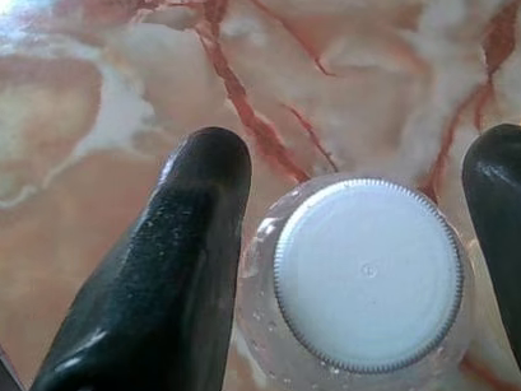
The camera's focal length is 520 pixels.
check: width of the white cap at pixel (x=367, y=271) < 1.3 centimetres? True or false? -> False.
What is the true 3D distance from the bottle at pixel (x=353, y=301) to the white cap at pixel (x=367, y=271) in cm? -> ~0.5 centimetres.
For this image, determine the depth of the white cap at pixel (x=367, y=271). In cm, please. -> ~8.1 centimetres.
